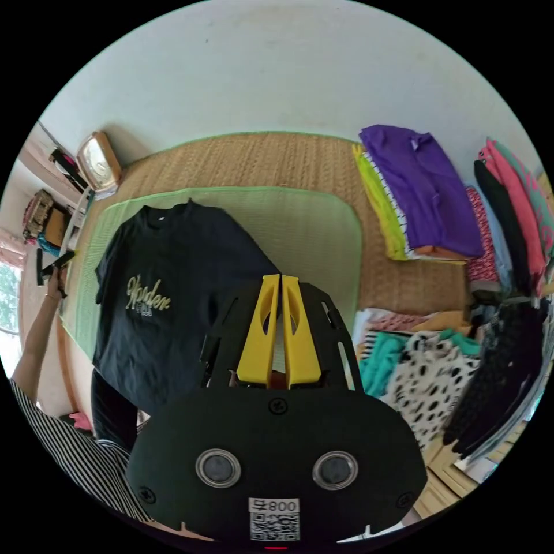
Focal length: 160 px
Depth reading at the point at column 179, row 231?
About 37.7 centimeters.
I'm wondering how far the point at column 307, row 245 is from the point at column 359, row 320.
About 19.4 centimeters.
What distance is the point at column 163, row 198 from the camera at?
About 41.6 centimeters.
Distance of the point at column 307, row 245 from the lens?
About 34.8 centimeters.
